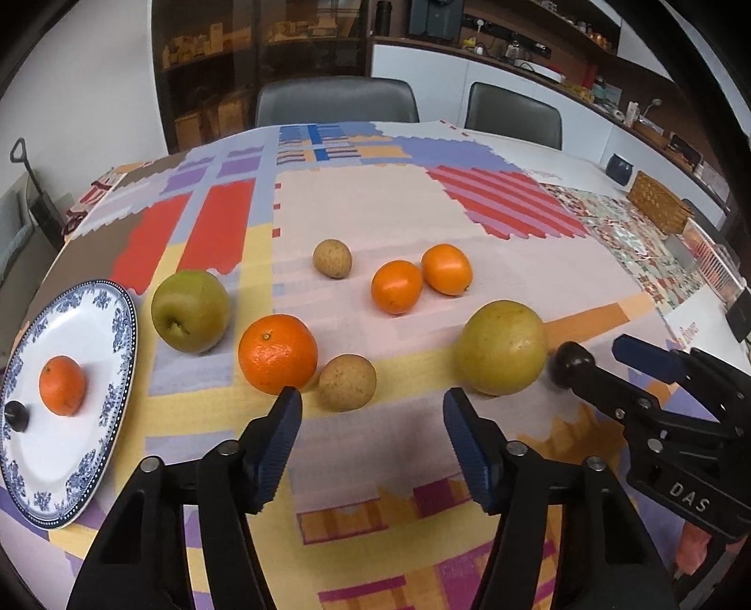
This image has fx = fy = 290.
- If the green apple near x=190, y=310 should be pushed toward the small brown fruit near x=348, y=383, do the fingers go on its right or left side in the camera image?
1) right
2) left
- 2)
- Asked which side of the large yellow-green pear near x=502, y=347 the small brown fruit near x=348, y=383 is on, which answer would be a lie, left or right?
1) left
2) right
- 2)
- To close the gap between the green apple near x=190, y=310 and the large yellow-green pear near x=502, y=347 by moving only the green apple near x=190, y=310, which way should the arm slide it in the image, right or left?
1) left
2) right
- 2)
